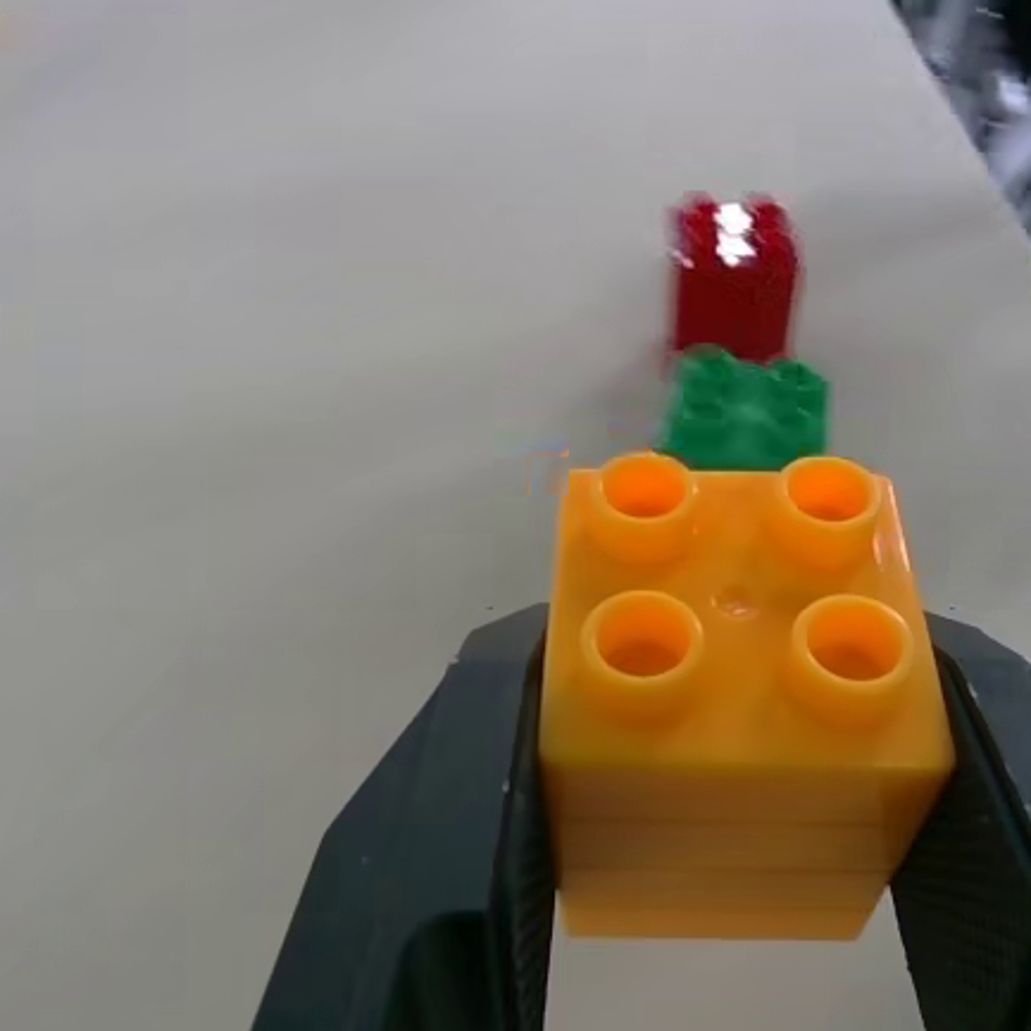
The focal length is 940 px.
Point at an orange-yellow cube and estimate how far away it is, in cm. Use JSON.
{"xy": [748, 744], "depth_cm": 7.2}
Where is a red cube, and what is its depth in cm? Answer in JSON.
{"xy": [732, 248], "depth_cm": 22.5}
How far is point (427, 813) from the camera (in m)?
0.064
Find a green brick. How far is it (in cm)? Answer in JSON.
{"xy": [744, 417], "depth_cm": 20.8}
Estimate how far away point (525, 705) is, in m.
0.075
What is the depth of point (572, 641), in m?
0.078
